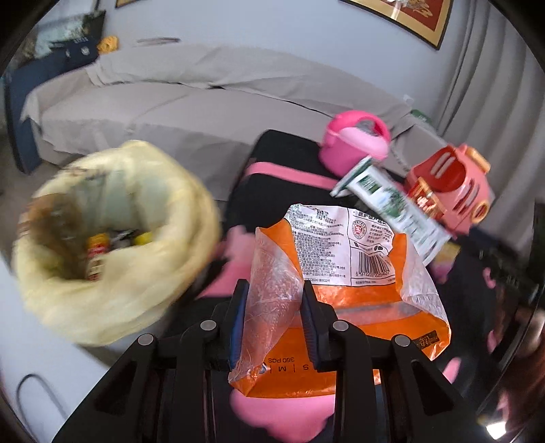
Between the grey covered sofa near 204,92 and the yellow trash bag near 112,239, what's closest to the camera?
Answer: The yellow trash bag, by the look of it.
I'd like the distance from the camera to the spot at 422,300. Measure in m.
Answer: Maybe 0.105 m.
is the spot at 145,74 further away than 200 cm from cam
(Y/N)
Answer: N
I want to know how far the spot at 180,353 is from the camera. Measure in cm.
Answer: Estimated at 5.8 cm.
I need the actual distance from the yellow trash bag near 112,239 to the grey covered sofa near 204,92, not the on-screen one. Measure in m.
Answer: Estimated: 0.897 m.
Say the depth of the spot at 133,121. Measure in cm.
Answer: Around 53.5 cm.
